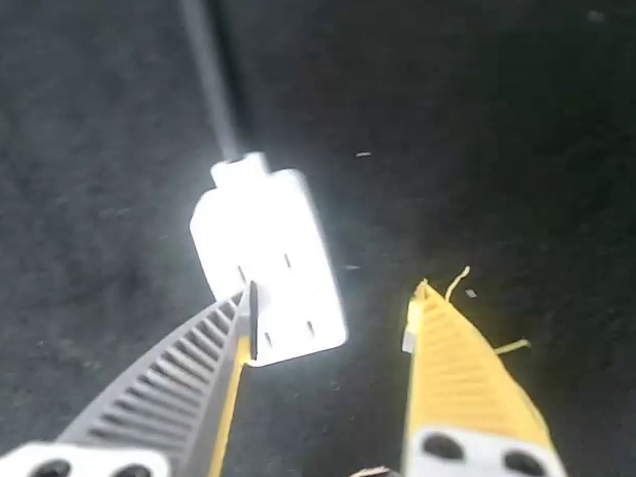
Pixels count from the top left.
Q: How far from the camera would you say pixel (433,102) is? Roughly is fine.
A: 12 cm
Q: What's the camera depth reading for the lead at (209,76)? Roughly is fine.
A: 11 cm
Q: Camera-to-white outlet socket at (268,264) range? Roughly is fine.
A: 12 cm
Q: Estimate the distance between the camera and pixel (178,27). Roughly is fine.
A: 11 cm
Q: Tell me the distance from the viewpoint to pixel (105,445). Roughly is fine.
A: 7 cm
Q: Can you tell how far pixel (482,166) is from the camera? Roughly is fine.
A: 13 cm
